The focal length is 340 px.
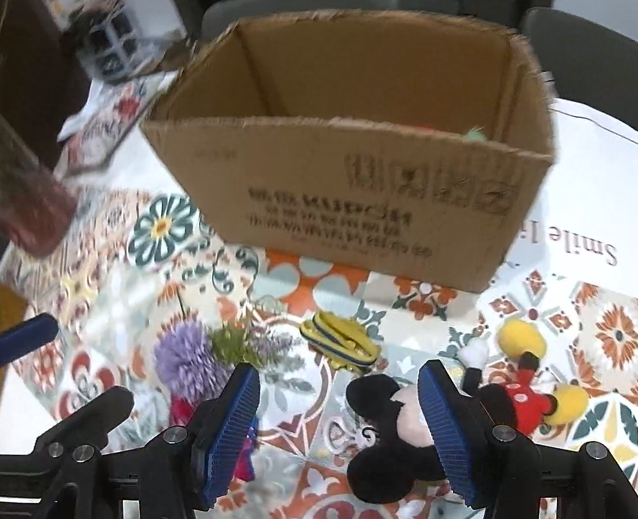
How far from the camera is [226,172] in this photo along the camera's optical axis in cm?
19.5

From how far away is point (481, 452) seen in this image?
68 mm

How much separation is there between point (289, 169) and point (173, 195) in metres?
0.243

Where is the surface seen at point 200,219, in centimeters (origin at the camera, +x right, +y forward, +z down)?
(-12.2, 33.1, -4.2)

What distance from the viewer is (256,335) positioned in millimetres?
257

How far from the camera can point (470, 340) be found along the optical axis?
218mm

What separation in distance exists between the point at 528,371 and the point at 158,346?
24.9 centimetres

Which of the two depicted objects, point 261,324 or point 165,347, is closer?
point 165,347

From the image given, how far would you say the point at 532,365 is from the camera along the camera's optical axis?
0.586 feet

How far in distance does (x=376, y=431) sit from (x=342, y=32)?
0.928 ft

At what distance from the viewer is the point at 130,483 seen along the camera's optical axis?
63 mm

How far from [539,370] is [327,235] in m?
0.186

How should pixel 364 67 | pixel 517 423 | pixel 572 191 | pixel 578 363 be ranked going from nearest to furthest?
pixel 517 423 → pixel 578 363 → pixel 364 67 → pixel 572 191

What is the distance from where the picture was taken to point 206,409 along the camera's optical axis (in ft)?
0.298

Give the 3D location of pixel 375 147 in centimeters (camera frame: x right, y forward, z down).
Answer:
(2.4, 13.9, -4.9)

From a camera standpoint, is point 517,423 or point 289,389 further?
point 289,389

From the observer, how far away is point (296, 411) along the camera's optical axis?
0.730 ft

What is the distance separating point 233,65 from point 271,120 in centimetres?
15.5

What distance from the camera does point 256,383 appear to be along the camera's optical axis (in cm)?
11.5

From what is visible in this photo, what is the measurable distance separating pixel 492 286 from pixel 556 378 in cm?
9.0

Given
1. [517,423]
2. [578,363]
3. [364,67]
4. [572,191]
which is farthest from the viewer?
[572,191]

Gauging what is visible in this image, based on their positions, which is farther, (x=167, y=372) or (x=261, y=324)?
(x=261, y=324)

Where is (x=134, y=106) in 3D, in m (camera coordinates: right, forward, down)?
(-0.314, 0.464, -0.262)
